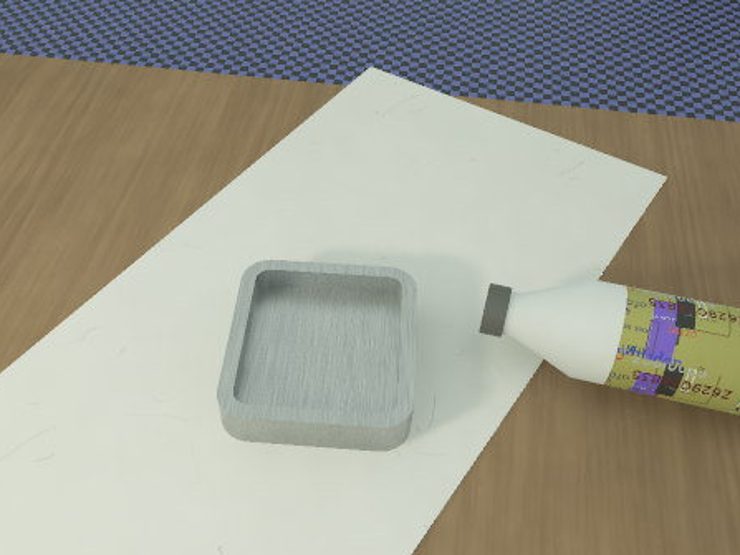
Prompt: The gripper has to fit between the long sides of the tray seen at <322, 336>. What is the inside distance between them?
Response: 90 mm

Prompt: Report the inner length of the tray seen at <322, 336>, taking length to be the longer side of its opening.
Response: 103 mm

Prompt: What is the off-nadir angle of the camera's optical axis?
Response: 44 degrees

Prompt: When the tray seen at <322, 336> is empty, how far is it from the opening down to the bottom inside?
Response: 15 mm

